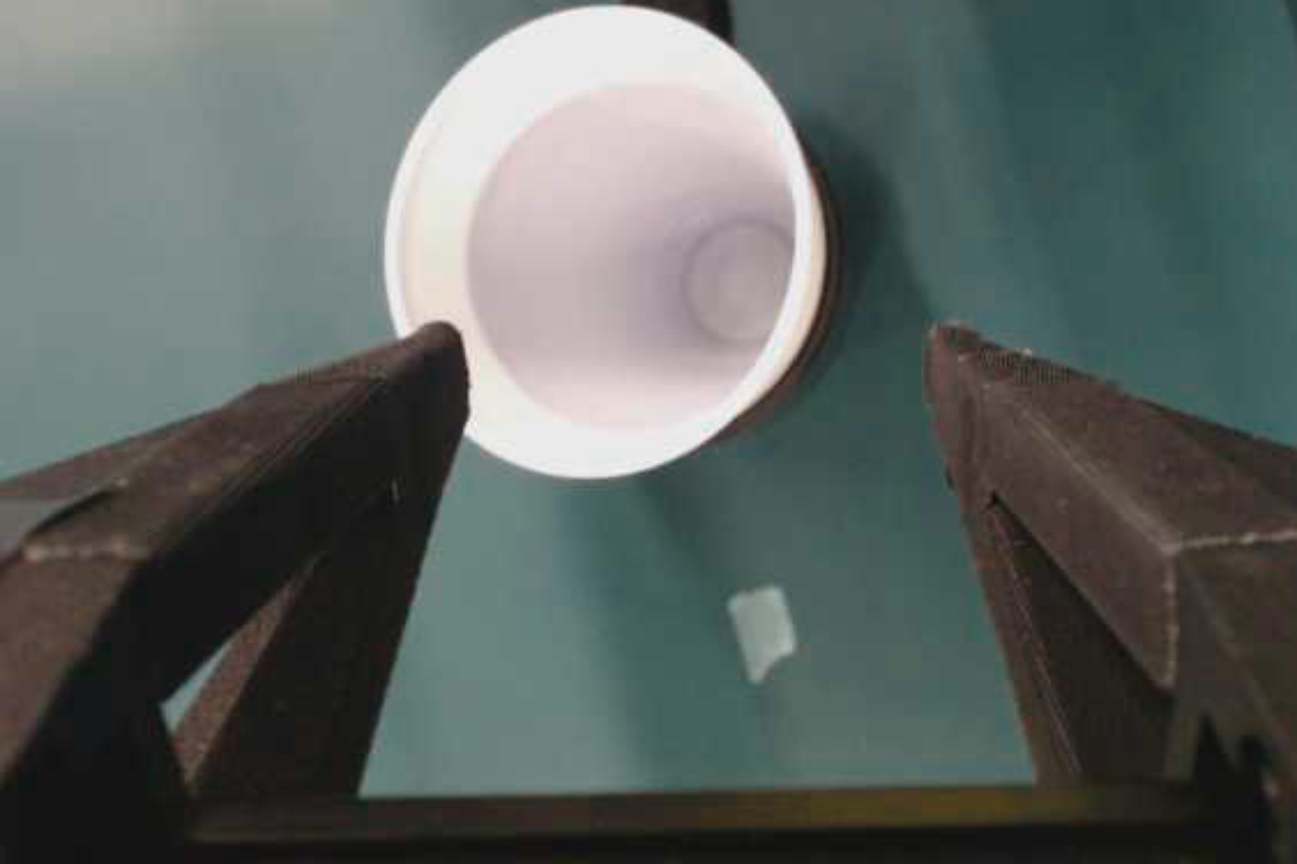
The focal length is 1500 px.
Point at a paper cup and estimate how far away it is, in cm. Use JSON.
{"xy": [611, 243], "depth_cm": 30.6}
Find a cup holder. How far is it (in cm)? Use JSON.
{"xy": [809, 277], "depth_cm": 24.9}
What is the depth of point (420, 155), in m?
0.261
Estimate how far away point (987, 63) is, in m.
0.334
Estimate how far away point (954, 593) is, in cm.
32.9
